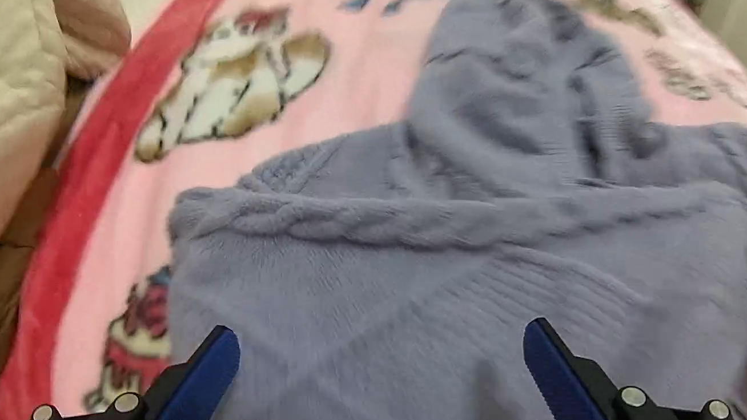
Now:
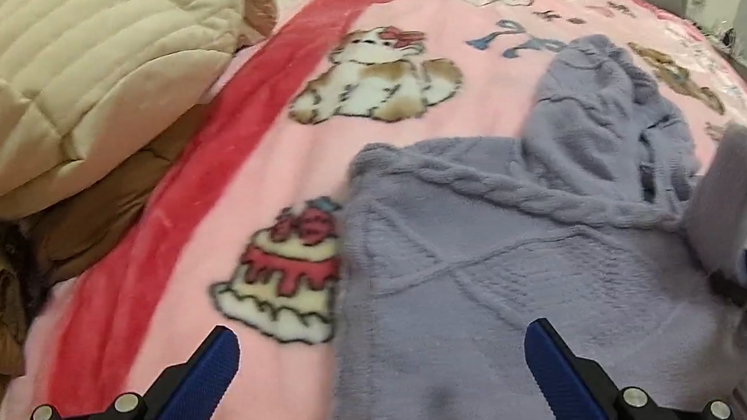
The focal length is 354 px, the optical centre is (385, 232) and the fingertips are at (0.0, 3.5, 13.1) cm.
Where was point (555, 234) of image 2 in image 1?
[466, 271]
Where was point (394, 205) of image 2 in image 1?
[208, 284]
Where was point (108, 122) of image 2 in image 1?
out of view
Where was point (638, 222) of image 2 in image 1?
[586, 222]
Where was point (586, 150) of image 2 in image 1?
[498, 119]
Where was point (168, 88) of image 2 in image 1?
out of view
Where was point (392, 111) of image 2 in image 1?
[240, 120]
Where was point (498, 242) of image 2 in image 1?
[376, 310]
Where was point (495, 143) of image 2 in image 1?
[368, 138]
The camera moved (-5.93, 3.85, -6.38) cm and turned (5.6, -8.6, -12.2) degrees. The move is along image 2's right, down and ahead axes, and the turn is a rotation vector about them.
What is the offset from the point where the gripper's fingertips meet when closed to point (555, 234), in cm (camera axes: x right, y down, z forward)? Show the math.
Match in image 1: (466, 271)
Lens distortion: small
Without the rotation = (466, 271) rotated by (-5.6, 8.6, 12.2) degrees = (511, 332)
Shift in y = 332 − 234 = 98 px
Pixels from centre = 332 − 232 = 100 px
Depth = (focal length × move down − pixels from centre × move ahead) ÷ shift = (354 × 3.85 − 100 × (-6.38)) ÷ 98 = (1362.9 − (-638)) ÷ 98 = 2000.9 ÷ 98 = 20.4 cm
Right of the camera ≈ 10.7 cm
Down from the camera ≈ 0.1 cm
From the fingertips = (right, down, depth) − fingertips = (10.7, 0.1, 20.4) − (0.0, 3.5, 13.1) = (10.7, -3.4, 7.3) cm
Between the fingers? no
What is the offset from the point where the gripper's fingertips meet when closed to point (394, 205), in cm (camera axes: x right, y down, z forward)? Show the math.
Match in image 1: (208, 284)
Lens distortion: large, but it has little effect on this depth
Without the rotation = (208, 284) rotated by (-5.6, 8.6, 12.2) degrees = (258, 284)
Shift in x = 258 − 394 = -136 px
Pixels from centre = 258 − 385 = -127 px
Depth = (focal length × move right − pixels from centre × move ahead) ÷ shift = (354 × (-5.93) − (-127) × (-6.38)) ÷ (-136) = (-2099.22 − 810.26) ÷ (-136) = -2909.48 ÷ (-136) = 21.4 cm
Right of the camera = (x − centre x) × depth ÷ focal length = (394 − 385) × 21.4 ÷ 354 = 0.5 cm
Down from the camera = (y − centre y) × depth ÷ focal length = (205 − 232) × 21.4 ÷ 354 = -1.6 cm
From the fingertips = (right, down, depth) − fingertips = (0.5, -1.6, 21.4) − (0.0, 3.5, 13.1) = (0.5, -5.1, 8.3) cm
Between the fingers? no
